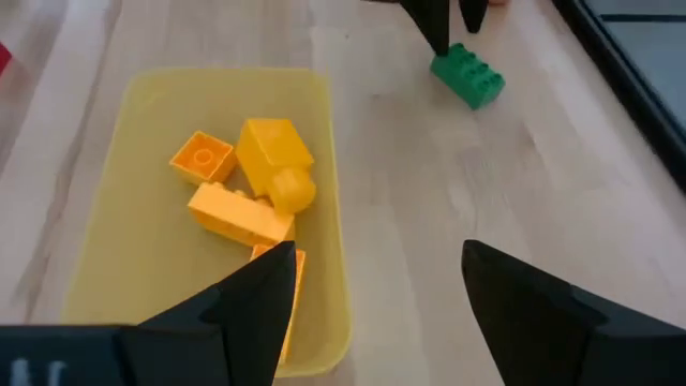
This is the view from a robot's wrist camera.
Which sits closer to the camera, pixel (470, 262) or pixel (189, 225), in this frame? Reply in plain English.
That's pixel (470, 262).
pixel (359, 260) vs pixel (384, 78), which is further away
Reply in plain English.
The farther one is pixel (384, 78).
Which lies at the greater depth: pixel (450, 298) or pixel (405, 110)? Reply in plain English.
Pixel (405, 110) lies farther out.
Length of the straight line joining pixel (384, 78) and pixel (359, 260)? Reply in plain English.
Close to 176 millimeters.
